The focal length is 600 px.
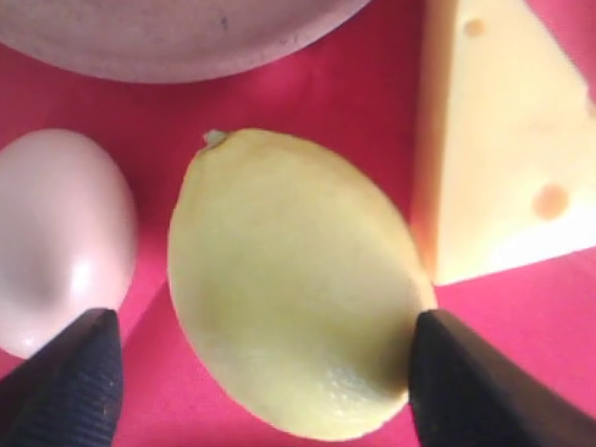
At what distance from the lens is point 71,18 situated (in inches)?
5.46

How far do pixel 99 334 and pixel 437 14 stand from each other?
94 mm

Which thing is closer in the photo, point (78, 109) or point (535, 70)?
point (535, 70)

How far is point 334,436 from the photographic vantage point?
0.129 metres

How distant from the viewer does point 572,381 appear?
0.565 feet

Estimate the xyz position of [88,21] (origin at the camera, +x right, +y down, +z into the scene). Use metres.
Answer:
(-0.050, -0.048, 0.139)

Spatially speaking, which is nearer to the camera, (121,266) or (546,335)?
(121,266)

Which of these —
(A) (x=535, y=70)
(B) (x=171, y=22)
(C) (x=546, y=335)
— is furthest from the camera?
(C) (x=546, y=335)

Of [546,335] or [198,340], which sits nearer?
[198,340]

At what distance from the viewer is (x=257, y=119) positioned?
0.507ft

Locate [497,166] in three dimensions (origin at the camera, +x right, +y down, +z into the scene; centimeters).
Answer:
(4.0, -1.2, 12.5)

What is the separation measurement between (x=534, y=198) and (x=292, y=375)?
61mm

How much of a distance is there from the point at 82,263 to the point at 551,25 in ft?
0.399

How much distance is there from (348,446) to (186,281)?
0.282 feet

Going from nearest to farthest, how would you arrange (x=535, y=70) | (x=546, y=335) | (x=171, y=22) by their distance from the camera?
(x=535, y=70)
(x=171, y=22)
(x=546, y=335)

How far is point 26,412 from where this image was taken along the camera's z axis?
0.079 m

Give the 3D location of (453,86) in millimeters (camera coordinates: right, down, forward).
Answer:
(31, -28, 121)

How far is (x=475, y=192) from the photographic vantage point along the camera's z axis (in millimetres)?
127

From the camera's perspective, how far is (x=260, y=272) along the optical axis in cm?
12.0

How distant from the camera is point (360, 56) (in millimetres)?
147

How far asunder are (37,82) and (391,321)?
11.0 centimetres

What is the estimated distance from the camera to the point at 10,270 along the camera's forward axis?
0.439 ft
